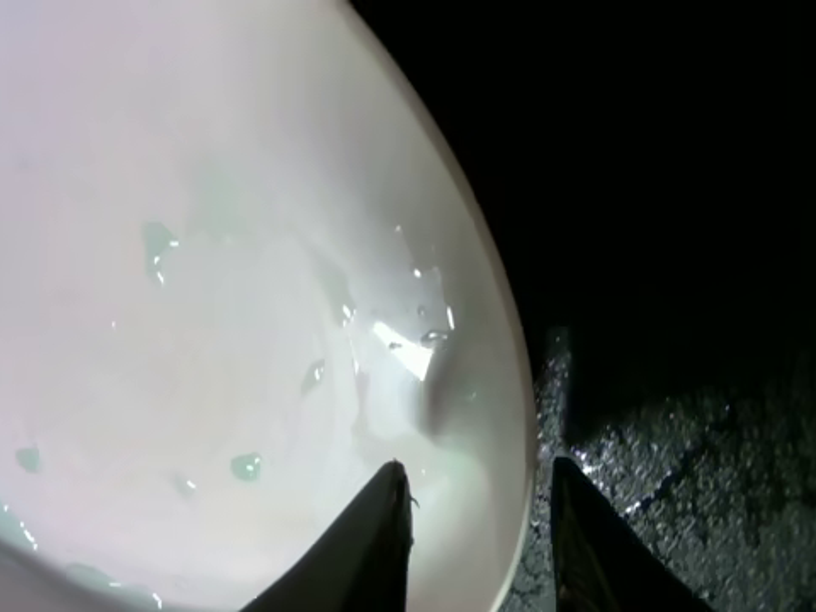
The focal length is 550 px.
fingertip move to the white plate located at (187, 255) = left by 0.05 m, up by 0.04 m and forward by 0.03 m
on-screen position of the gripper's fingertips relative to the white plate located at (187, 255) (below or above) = below
